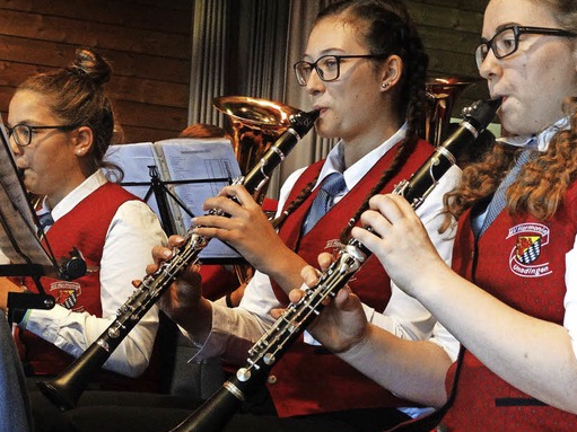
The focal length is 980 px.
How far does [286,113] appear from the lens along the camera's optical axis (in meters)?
3.32

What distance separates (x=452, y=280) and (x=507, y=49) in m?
0.42

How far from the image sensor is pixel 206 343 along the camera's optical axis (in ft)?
7.24

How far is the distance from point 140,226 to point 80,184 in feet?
0.91

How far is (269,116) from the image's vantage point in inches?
132

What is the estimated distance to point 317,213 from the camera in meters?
2.33

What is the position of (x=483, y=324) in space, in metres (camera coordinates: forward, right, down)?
(1.34, 0.27, 0.15)

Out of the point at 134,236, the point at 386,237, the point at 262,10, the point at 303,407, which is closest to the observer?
the point at 386,237

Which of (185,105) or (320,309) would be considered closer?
(320,309)

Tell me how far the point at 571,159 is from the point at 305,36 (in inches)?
165

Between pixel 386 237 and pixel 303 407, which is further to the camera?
pixel 303 407

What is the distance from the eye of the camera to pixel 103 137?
2.76m

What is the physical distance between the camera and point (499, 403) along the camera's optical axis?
4.77 feet

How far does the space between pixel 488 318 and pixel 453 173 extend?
0.81 m

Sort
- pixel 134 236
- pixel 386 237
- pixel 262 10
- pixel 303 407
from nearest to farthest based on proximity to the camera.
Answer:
pixel 386 237
pixel 303 407
pixel 134 236
pixel 262 10

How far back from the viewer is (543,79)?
155 cm

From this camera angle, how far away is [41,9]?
6.29 meters

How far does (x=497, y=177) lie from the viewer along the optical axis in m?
1.71

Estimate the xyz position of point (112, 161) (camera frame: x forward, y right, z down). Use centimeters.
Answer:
(277, -49, -15)

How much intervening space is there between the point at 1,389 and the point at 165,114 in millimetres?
5357

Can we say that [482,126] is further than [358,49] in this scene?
No

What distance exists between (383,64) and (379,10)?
0.48ft

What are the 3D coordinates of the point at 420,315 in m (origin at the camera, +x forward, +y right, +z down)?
(2.01, 0.27, 0.20)
